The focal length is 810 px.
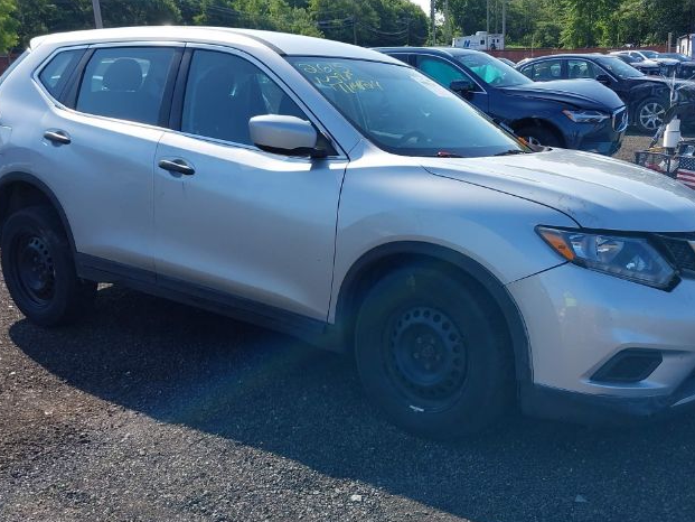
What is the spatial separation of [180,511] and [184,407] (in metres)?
1.04

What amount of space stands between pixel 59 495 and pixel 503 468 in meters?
1.89

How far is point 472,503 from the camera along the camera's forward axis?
3279 mm

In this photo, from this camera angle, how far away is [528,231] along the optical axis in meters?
3.35

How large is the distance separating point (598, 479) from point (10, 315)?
4264 mm

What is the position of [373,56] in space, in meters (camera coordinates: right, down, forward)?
(0.16, -1.28, 5.06)

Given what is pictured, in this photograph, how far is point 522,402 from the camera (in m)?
3.42

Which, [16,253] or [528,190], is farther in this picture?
[16,253]

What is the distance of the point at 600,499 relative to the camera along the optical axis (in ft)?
10.8

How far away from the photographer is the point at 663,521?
3.11 metres

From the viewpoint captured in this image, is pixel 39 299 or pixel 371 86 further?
pixel 39 299

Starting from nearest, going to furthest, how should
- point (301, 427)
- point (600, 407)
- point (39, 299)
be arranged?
point (600, 407) < point (301, 427) < point (39, 299)

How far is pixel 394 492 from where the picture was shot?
3.38 m

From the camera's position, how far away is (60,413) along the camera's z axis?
4239 mm

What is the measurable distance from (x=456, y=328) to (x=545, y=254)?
54 cm

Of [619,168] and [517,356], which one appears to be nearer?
[517,356]

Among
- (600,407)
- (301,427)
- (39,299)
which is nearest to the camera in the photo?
(600,407)

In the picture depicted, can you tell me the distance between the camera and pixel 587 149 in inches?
393

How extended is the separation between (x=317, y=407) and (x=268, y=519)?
3.40 feet

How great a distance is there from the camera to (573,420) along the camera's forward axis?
3.33 meters

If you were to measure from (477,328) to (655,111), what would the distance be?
1428cm

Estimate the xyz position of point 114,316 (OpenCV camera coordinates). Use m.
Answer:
(-1.62, 0.39, 5.73)

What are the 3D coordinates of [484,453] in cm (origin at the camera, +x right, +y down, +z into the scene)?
(62, 88, 367)
